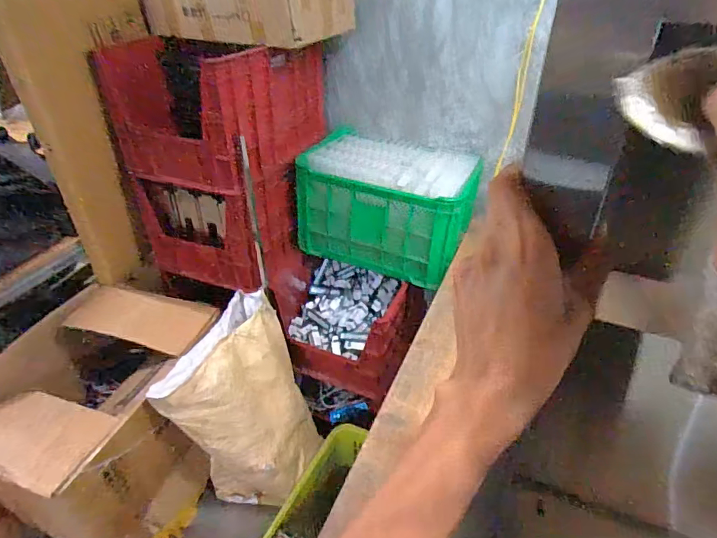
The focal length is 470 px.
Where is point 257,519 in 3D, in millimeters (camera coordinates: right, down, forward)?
(-349, 865, 1629)

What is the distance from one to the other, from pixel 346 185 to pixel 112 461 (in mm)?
933

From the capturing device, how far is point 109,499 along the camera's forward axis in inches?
46.25

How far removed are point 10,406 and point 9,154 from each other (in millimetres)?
852

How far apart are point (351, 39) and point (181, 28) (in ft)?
1.617

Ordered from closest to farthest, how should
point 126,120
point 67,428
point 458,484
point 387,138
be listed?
point 458,484
point 67,428
point 126,120
point 387,138

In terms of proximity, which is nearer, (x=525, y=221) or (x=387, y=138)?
(x=525, y=221)

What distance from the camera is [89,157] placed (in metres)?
1.278

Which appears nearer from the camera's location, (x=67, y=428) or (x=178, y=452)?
(x=67, y=428)

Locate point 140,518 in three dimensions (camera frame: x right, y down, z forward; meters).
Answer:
(-0.593, 0.677, 1.283)

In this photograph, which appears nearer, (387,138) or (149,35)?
(149,35)

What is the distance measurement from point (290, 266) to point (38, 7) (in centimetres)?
89.4

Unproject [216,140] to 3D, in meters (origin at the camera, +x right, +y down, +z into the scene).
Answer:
(-0.356, -0.323, 1.183)

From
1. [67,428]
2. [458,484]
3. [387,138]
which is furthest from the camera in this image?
[387,138]

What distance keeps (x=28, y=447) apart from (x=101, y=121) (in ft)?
2.737

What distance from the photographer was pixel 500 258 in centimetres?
28.0

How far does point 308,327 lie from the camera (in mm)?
1589

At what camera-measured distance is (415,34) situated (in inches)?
54.20

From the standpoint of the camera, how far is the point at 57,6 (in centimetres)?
107.3

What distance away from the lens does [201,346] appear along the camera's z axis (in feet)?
4.051

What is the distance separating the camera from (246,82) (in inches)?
46.05

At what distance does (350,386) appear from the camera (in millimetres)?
1605

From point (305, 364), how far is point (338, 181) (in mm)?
639
